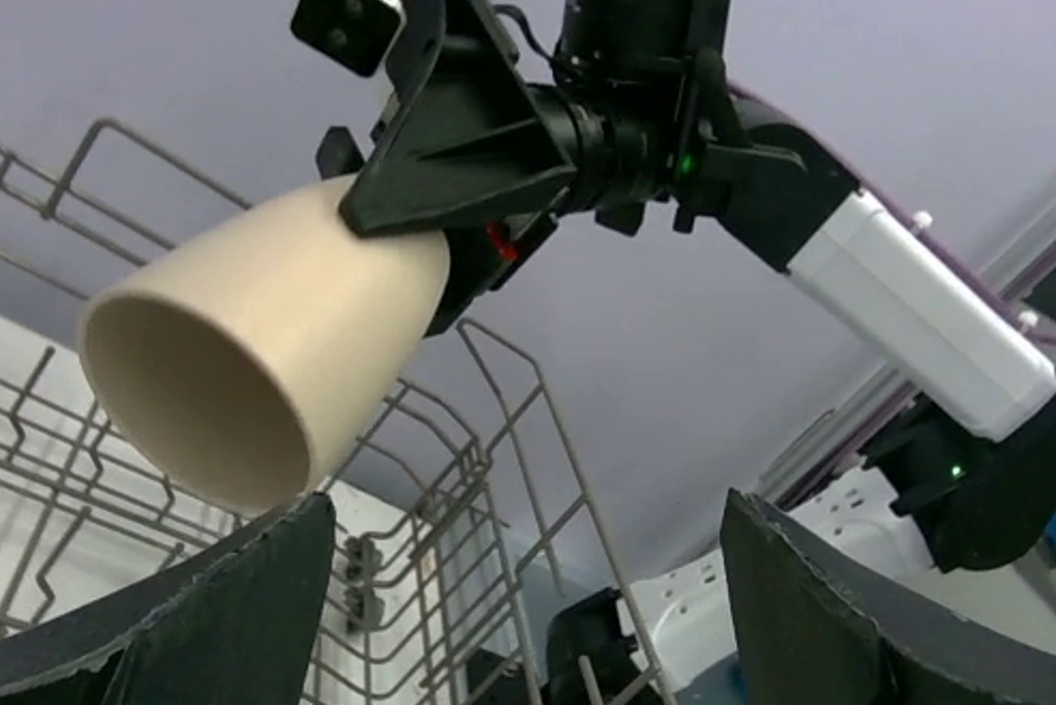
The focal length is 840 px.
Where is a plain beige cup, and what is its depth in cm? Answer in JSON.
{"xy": [292, 328], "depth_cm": 21.6}
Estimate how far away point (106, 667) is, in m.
0.076
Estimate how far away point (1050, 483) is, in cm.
45.6
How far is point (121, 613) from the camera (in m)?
0.091
